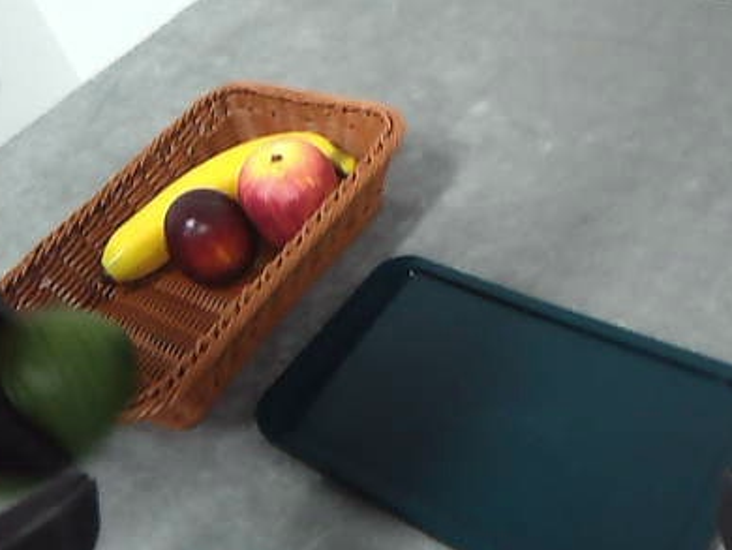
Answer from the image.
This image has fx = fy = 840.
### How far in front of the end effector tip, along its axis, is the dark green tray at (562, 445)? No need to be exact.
30 cm

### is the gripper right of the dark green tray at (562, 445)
Nope

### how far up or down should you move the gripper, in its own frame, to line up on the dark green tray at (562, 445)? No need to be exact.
17 cm down

